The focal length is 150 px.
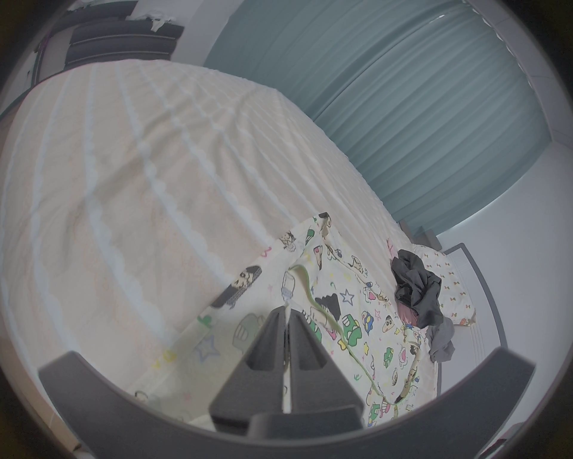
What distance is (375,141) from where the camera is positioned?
109.6cm

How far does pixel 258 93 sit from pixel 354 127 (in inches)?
36.22

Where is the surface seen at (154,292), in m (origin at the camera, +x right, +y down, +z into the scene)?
(-0.111, 0.054, 0.101)

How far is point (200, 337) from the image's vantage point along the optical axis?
10.4cm

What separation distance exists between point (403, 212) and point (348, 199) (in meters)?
1.300

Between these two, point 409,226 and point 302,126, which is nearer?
point 302,126

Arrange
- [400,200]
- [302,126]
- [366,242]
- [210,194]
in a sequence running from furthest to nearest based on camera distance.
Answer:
[400,200] → [302,126] → [366,242] → [210,194]

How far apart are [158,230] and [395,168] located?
158.8cm

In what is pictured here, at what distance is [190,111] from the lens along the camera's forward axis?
23.4 cm

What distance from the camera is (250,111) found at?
402 mm

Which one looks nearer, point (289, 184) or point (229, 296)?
point (229, 296)

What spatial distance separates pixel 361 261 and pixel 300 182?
0.800 ft

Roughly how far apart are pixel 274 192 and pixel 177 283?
209 millimetres

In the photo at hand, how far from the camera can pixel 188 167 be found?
0.181 m

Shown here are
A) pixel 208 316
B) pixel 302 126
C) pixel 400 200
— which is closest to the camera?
pixel 208 316

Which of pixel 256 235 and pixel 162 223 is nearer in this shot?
pixel 162 223

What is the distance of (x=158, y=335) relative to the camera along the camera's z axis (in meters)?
0.086

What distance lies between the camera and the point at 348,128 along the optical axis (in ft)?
3.721

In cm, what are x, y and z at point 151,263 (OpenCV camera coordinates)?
(-12.1, 3.1, 11.0)

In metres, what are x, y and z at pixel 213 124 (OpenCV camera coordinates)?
(-0.144, -0.210, 0.256)

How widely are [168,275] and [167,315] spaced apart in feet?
0.114

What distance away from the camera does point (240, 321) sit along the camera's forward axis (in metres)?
0.132

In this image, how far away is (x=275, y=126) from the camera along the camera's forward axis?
45.3 centimetres
